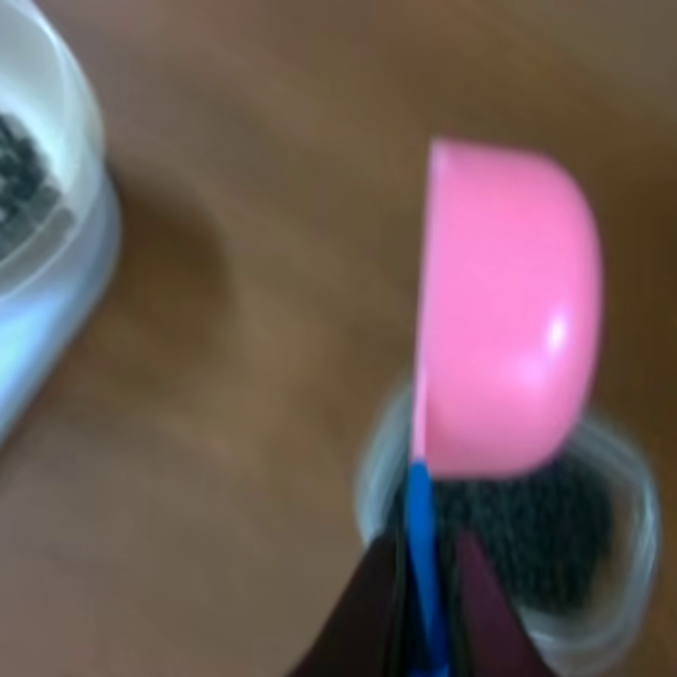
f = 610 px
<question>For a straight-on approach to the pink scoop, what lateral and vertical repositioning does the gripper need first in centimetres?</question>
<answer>Right 1.5 centimetres / up 3.4 centimetres</answer>
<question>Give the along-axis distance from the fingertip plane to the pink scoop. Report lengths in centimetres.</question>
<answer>3.3 centimetres</answer>
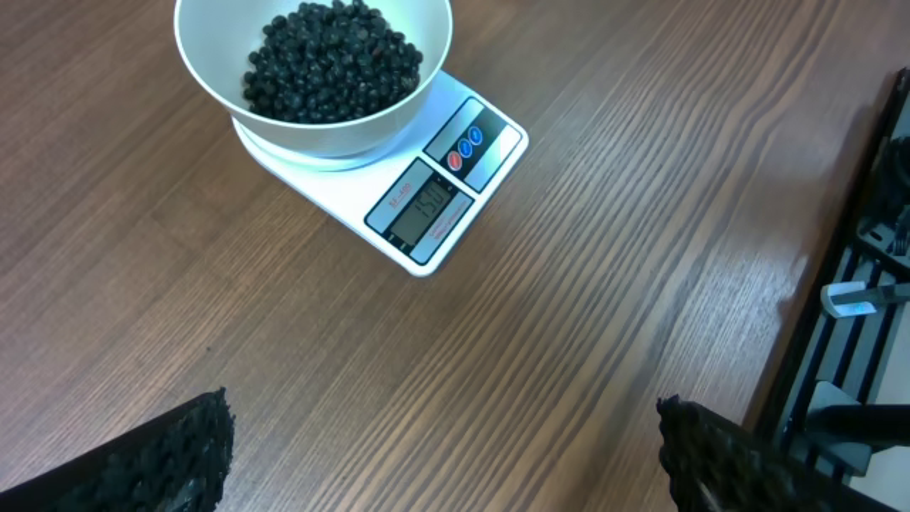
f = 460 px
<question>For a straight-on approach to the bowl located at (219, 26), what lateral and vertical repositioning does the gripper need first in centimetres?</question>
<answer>Left 15.8 centimetres / up 7.7 centimetres</answer>
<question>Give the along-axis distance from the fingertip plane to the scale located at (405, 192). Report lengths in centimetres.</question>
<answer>25.5 centimetres</answer>
